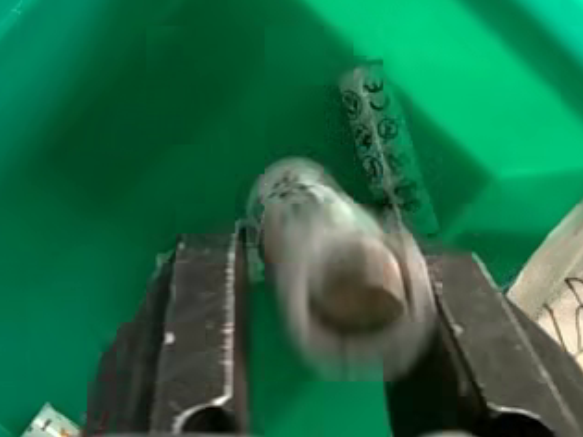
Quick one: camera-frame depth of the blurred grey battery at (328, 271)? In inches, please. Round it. 3 inches.
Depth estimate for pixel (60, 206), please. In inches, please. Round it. 7 inches.
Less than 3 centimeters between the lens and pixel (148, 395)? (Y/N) N.
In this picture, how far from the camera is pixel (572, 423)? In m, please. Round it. 0.06 meters.
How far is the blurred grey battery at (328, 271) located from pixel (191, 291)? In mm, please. 15 millimeters.
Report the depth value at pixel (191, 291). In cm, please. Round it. 8 centimeters.
